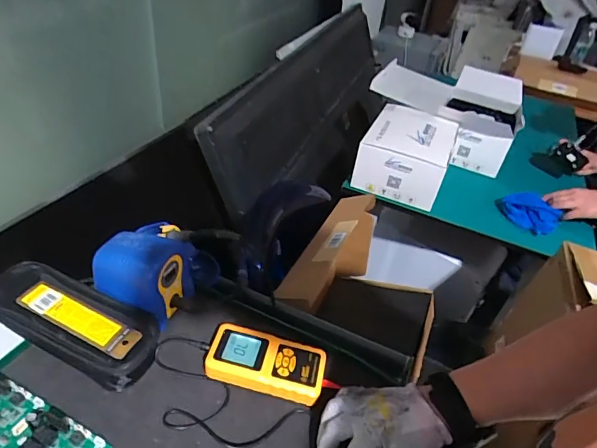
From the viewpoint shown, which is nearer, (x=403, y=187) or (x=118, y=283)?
(x=118, y=283)

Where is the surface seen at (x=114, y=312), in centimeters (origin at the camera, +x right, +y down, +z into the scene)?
(-23.7, 11.4, 55.2)

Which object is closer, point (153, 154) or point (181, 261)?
point (181, 261)

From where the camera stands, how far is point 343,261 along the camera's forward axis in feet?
3.585

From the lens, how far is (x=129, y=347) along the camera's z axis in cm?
51.2

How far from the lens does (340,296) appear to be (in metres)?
1.054

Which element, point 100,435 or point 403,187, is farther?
point 403,187

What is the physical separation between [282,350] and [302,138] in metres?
0.871

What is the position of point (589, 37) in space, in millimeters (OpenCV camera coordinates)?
(1225, -789, 1858)

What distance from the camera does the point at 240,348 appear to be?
0.544m

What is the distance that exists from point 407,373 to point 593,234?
0.660 meters

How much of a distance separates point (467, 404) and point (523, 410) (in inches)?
2.02

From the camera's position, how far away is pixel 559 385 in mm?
425

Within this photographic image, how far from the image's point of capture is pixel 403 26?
6.231 ft

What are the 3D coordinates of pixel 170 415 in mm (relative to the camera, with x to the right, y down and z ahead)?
(-147, 219, 496)

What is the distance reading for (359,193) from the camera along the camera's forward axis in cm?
104.9

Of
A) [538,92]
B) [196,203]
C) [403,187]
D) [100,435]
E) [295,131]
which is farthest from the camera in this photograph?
[538,92]

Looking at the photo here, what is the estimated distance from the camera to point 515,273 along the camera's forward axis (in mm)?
1227

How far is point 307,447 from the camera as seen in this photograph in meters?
0.481

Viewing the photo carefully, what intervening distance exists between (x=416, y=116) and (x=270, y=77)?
1.284 feet

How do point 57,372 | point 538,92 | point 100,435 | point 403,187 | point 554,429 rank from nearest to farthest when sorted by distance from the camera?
point 554,429 → point 100,435 → point 57,372 → point 403,187 → point 538,92

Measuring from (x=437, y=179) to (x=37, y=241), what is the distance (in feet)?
2.698

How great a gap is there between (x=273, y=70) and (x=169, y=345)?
84.1 cm
